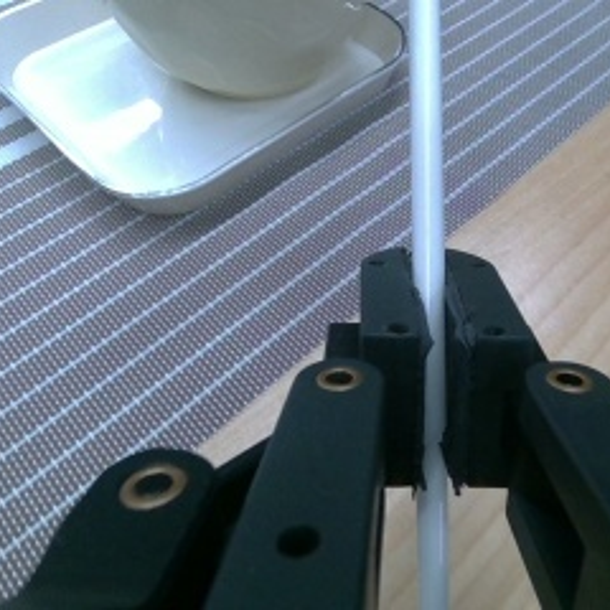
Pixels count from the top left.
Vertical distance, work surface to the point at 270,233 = 0 mm.
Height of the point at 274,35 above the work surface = 44 mm.
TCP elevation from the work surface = 63 mm.
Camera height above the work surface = 161 mm.
